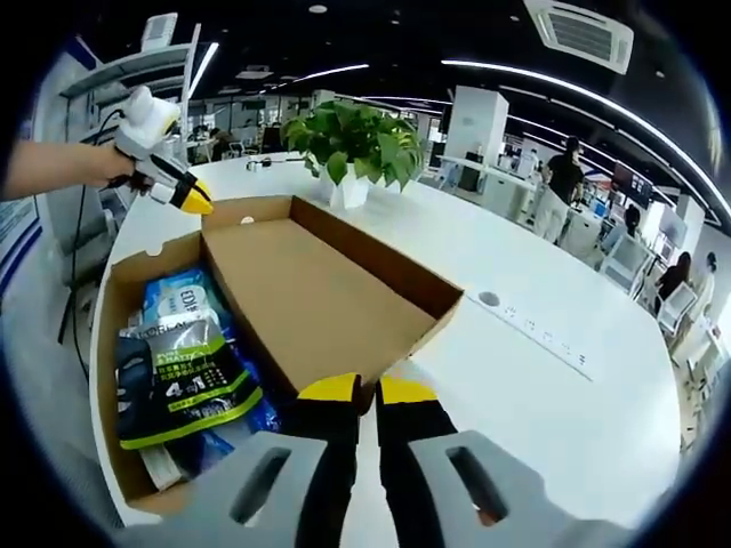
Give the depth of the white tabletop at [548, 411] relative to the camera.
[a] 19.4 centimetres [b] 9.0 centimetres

[a]

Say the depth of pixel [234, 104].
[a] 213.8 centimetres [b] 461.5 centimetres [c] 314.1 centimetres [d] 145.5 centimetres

[b]

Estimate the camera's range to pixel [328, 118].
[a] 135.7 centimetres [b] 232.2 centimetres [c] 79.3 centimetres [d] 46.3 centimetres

[d]

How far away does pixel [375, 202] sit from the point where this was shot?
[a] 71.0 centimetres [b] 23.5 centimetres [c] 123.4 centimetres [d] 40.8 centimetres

[a]

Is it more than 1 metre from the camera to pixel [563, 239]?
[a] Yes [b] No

[a]

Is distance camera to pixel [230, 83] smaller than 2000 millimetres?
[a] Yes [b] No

[b]

